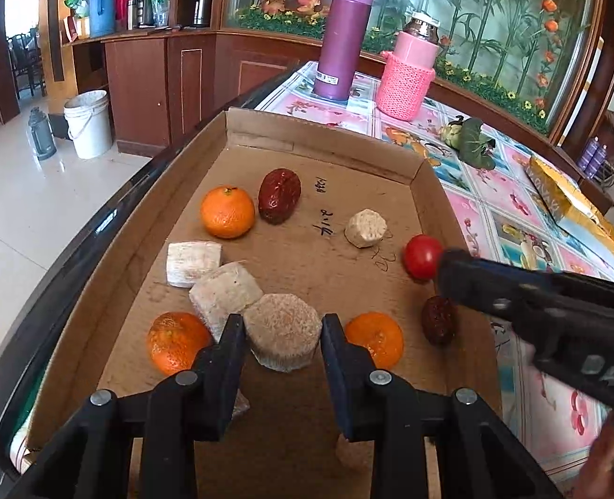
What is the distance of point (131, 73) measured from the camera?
41.72 inches

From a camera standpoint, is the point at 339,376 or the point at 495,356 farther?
the point at 495,356

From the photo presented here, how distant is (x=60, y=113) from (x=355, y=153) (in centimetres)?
221.9

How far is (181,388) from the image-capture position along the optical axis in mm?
69

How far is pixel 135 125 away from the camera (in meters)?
1.29

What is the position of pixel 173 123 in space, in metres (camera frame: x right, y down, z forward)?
(-0.687, -0.660, 1.298)

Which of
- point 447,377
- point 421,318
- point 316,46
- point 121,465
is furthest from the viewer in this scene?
point 316,46

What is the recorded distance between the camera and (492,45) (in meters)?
0.90

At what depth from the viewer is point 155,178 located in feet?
0.73

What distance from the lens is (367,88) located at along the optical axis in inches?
19.68

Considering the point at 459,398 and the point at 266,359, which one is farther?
the point at 266,359

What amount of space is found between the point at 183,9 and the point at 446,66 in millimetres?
1299

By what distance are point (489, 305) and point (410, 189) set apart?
20.2cm

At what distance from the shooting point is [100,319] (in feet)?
0.37

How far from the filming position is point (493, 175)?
385mm

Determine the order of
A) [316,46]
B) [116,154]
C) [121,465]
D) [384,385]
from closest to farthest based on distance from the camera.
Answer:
[121,465] → [384,385] → [316,46] → [116,154]

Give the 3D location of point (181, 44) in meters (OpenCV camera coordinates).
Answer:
(-0.559, -0.951, 0.995)

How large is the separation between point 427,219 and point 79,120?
5.900 feet

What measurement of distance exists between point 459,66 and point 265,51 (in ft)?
3.01

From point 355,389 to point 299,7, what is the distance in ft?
4.62

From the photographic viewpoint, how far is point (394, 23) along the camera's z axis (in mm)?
979

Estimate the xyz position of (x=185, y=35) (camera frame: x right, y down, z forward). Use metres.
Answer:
(-0.534, -0.985, 0.971)
